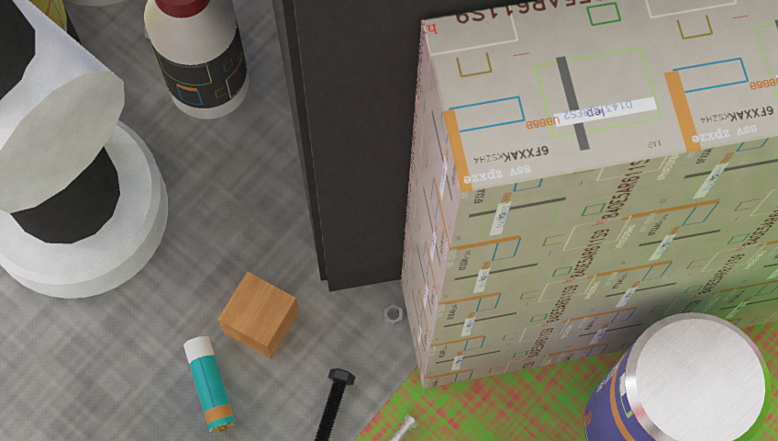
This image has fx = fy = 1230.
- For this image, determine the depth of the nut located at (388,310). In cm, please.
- 68.1 cm.
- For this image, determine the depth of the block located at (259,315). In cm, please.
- 65.3 cm.
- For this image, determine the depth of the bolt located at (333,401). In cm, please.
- 66.0 cm.
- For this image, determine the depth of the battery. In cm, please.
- 65.6 cm.
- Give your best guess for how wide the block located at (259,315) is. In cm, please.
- 3.6 cm.
